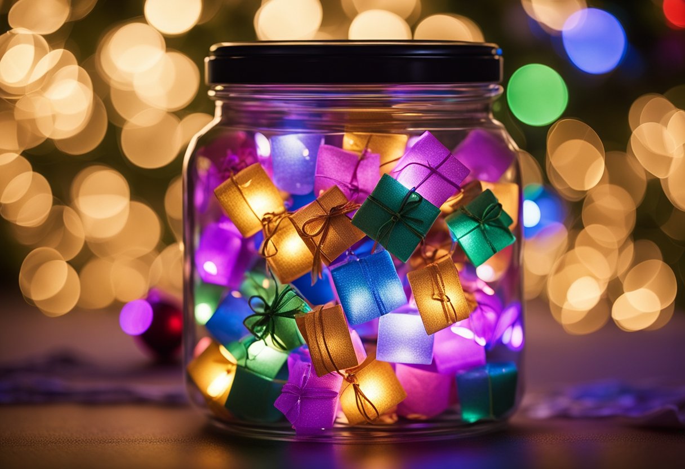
**Question:** Does the purple gift box at column 309, row 398 measure less than 0.042 m from side to side?
**Answer:** Yes

**Question:** open gripper how much for the green gift box at column 395, row 217? Measure in metres. Just the number.
**Answer:** 0.022

**Question:** real length of the jar lid at column 352, row 63? Measure in metres. Just the number.
**Answer:** 0.099

